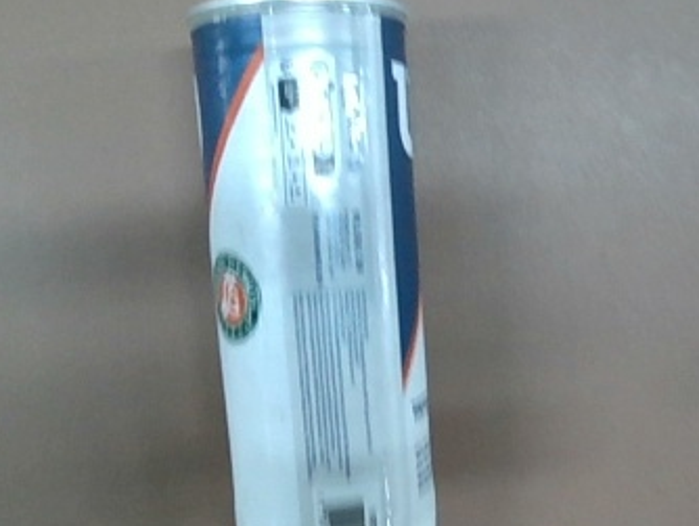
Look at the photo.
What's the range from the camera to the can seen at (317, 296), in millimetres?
Estimated at 240 mm.
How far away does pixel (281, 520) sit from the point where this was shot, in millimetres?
Somewhere near 249 mm.
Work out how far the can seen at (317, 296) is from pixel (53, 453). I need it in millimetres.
I get 174 mm.
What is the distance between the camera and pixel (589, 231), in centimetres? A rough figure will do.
About 32 cm from the camera.
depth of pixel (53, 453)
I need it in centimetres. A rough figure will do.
Maybe 35 cm.
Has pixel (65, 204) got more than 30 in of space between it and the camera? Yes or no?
No
